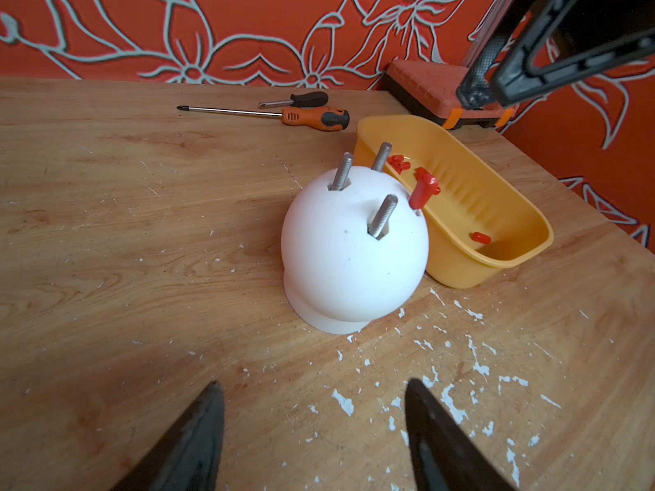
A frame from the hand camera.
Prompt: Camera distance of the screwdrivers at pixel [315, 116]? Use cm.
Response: approximately 42.4cm

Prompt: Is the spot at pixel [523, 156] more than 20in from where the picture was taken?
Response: yes

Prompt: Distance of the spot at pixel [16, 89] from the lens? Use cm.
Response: approximately 31.1cm

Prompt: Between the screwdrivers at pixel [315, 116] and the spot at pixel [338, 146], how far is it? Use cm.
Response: approximately 5.5cm

